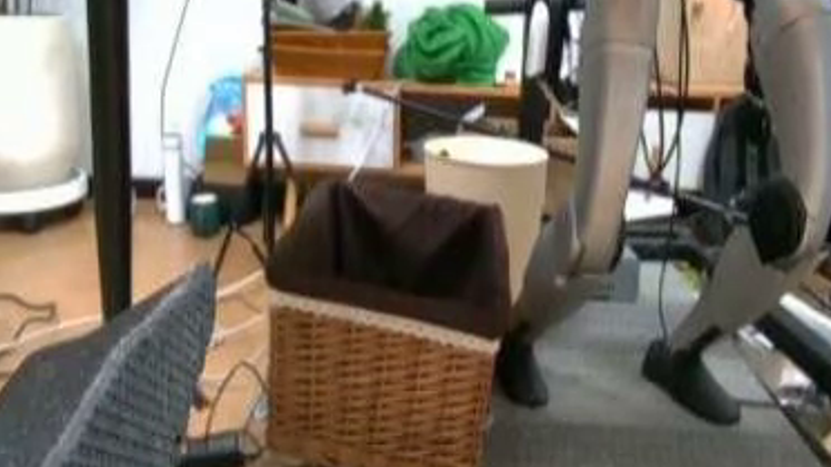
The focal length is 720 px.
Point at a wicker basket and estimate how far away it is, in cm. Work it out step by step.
Position in the image: (378, 396)
Endpoints: (270, 373), (486, 421)
Span in the image = √((486 - 270)² + (421 - 373)²) = 221 px
Real span ≈ 28.9 cm
Distance = focal length × real span / span in the image = 720 × 28.9 / 221 = 94.2 cm
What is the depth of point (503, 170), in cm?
131.0
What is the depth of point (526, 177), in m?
1.32
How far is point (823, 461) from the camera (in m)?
1.15
